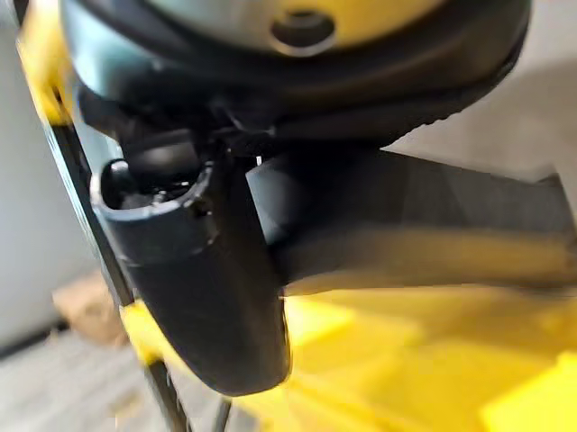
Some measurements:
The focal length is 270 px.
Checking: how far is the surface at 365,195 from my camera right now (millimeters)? approximately 83 millimeters
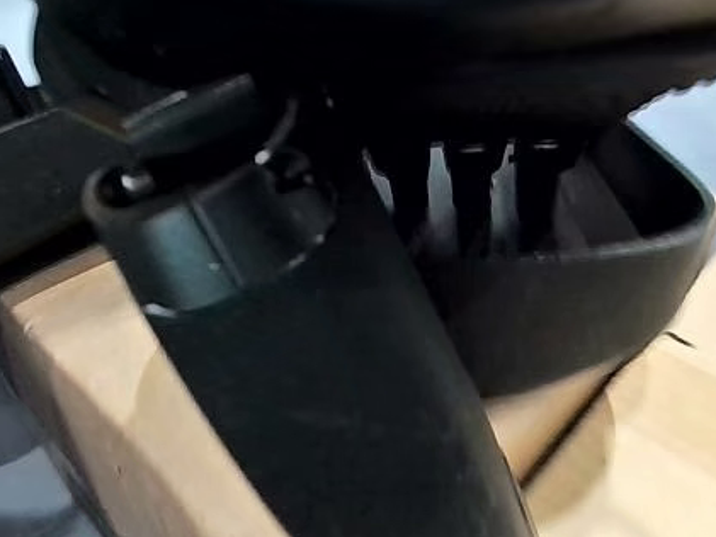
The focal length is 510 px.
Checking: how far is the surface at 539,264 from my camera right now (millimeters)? approximately 79 millimeters
